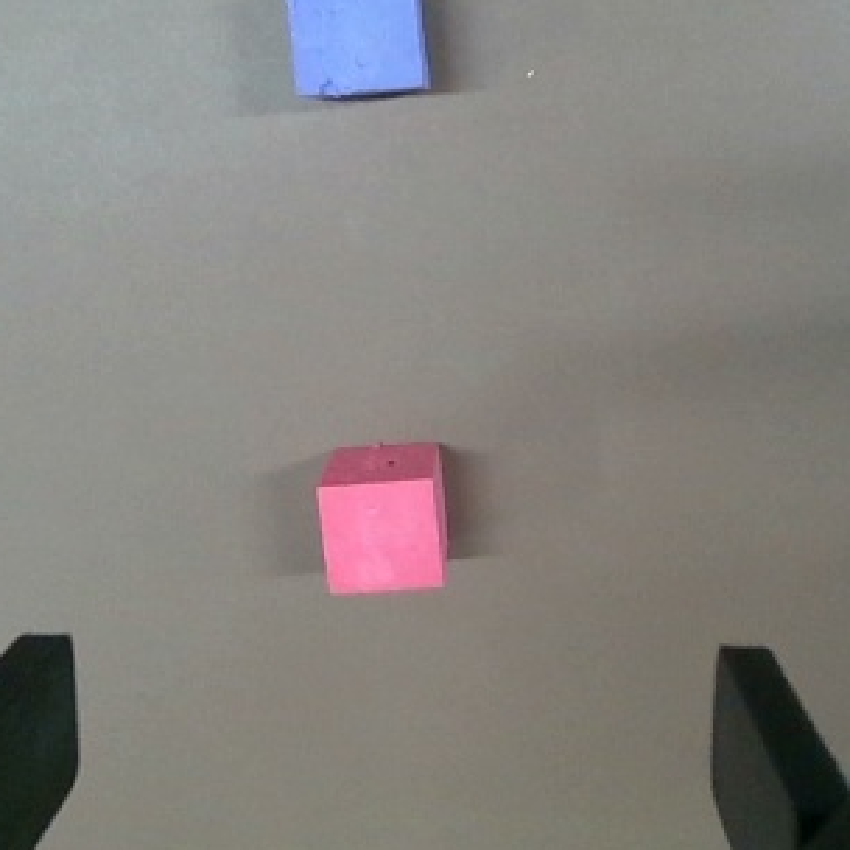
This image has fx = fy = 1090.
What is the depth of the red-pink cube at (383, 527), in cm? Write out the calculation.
True size ~ 7.7 cm
Opposite edges: (378, 445), (387, 587)
Size in the image = sqrt((387 - 378)**2 + (587 - 445)**2) = 142 px
Depth = focal length * true size / size in the image = 1090 * 7.7 / 142 = 59.1 cm
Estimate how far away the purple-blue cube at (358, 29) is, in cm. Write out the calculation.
True size ~ 6.1 cm
Opposite edges: (292, 36), (420, 24)
Size in the image = sqrt((420 - 292)**2 + (36 - 24)**2) = 129 px
Depth = focal length * true size / size in the image = 1090 * 6.1 / 129 = 51.5 cm
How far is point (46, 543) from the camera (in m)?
0.619
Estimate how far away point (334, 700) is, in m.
0.632
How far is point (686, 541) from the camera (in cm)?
61.1
